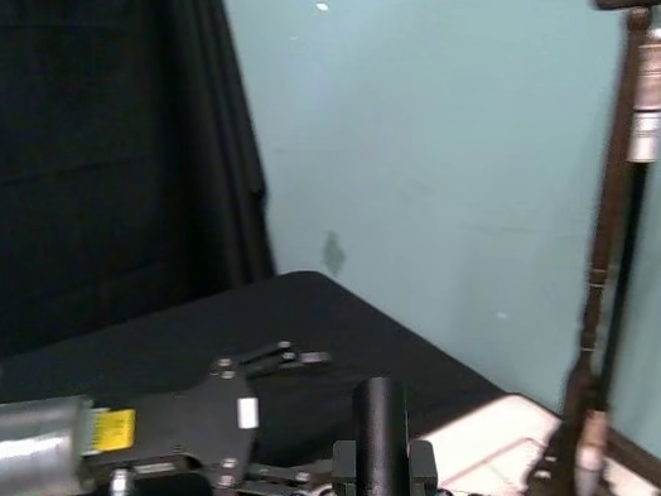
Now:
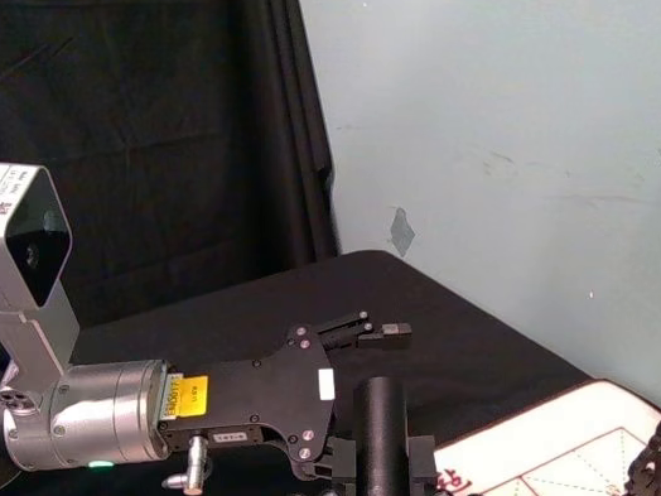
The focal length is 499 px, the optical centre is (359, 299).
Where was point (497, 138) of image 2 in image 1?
[416, 170]
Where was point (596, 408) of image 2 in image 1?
[507, 420]
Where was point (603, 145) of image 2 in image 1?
[505, 182]
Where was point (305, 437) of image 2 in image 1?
[227, 465]
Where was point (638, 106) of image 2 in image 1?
[532, 150]
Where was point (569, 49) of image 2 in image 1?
[473, 96]
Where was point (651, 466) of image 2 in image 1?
[545, 474]
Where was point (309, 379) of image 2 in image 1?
[231, 409]
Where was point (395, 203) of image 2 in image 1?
[326, 227]
